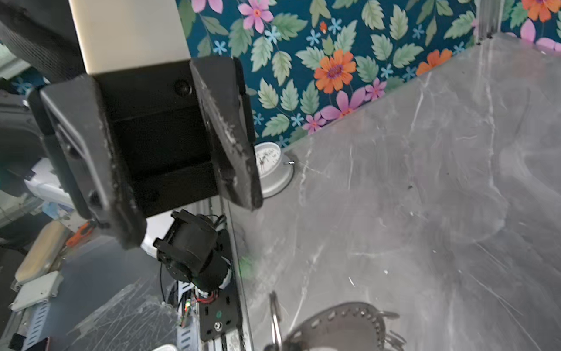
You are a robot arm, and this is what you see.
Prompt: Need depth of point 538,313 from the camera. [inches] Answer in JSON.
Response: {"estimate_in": 12.8}

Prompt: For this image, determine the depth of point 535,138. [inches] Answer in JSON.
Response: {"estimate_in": 18.8}

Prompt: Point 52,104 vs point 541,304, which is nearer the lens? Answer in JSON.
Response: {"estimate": "point 52,104"}

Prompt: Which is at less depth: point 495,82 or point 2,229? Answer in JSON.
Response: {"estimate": "point 495,82"}

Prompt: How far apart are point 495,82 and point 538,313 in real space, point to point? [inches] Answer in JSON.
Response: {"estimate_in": 17.2}

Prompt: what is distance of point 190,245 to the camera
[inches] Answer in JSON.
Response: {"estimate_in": 16.7}

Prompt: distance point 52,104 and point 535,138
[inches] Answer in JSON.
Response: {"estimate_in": 24.3}

